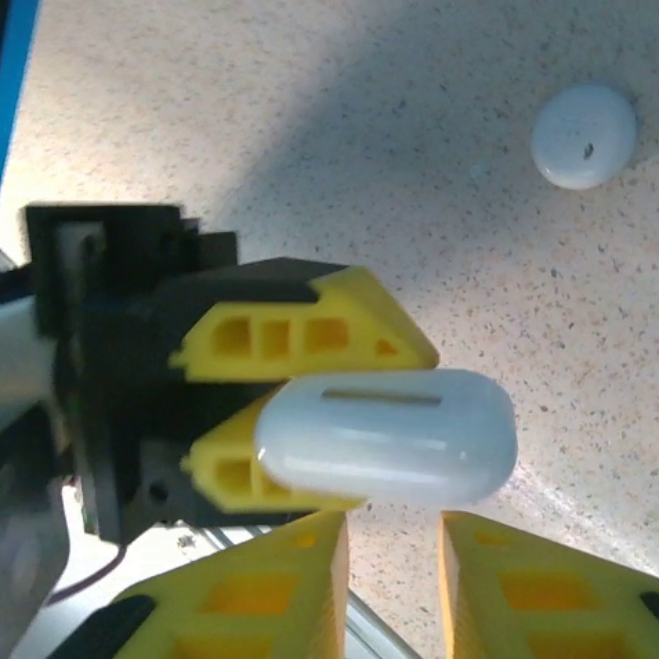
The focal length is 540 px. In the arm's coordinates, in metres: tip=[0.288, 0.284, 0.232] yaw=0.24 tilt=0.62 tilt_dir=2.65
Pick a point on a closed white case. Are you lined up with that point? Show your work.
Closed white case: at (390, 435)
Where the gripper would land if lowered vertically: (439, 499)
Gap right in the image ≈ -0.010 m
Gap up in the image ≈ 0.013 m
Image right, in the arm's axes = (cos(yaw), sin(yaw)) = (cos(0.24), sin(0.24)) = (0.971, 0.238)
Image up, in the arm's axes = (-sin(yaw), cos(yaw)) = (-0.238, 0.971)
Move = gap right × image right + gap up × image up = -0.010 × (0.971, 0.238) + 0.013 × (-0.238, 0.971) = (-0.013, 0.010) m
Target = tip + move = (0.288, 0.284) + (-0.013, 0.010) = (0.275, 0.294) m
Length of the move = √((-0.013)² + 0.010²) = 0.016 m
Lined up (within 0.02 m)? 0.016 < 0.02, so yes
